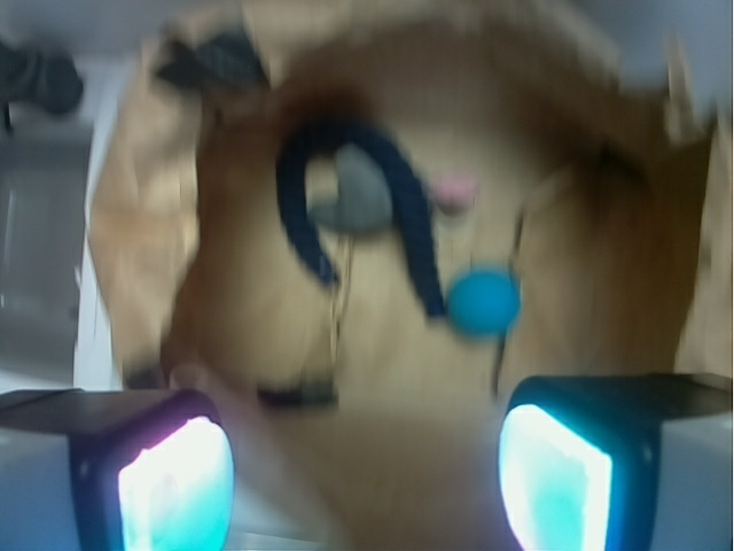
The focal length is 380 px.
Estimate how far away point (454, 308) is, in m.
0.21
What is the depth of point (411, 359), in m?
0.23
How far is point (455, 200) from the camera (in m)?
0.20
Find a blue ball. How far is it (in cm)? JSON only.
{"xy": [485, 295], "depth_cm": 20.1}
